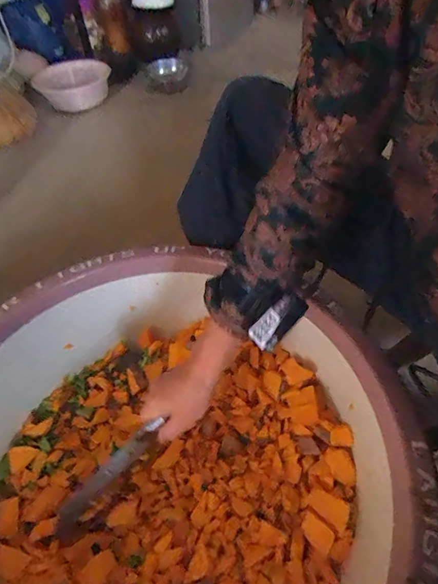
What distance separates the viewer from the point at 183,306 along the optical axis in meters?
0.632

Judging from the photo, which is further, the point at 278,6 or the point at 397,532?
the point at 278,6

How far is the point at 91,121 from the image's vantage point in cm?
133.3

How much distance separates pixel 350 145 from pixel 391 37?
0.321 ft

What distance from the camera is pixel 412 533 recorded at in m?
0.347

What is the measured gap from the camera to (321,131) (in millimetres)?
300

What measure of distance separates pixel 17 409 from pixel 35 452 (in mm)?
76

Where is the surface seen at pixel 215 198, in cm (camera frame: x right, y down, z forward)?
(-0.5, -14.3, 56.9)

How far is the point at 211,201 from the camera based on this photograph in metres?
0.570

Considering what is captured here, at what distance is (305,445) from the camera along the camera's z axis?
0.501 metres

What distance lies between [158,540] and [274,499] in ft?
0.507

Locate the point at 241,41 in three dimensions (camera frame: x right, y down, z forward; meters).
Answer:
(0.120, -1.308, 1.939)

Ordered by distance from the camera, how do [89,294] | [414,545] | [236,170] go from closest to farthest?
1. [414,545]
2. [236,170]
3. [89,294]

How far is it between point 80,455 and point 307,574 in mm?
339

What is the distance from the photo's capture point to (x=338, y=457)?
18.98 inches

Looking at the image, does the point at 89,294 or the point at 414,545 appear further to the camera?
the point at 89,294

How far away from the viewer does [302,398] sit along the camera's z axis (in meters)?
0.530

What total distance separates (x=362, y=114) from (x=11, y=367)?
1.827 feet

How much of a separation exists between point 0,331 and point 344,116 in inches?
19.69

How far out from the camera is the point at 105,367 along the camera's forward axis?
0.641 meters

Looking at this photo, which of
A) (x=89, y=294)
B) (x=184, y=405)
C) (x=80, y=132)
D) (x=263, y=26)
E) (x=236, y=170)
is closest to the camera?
(x=184, y=405)

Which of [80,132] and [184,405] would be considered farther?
[80,132]

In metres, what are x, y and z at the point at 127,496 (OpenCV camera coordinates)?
(-0.125, 0.278, 0.504)
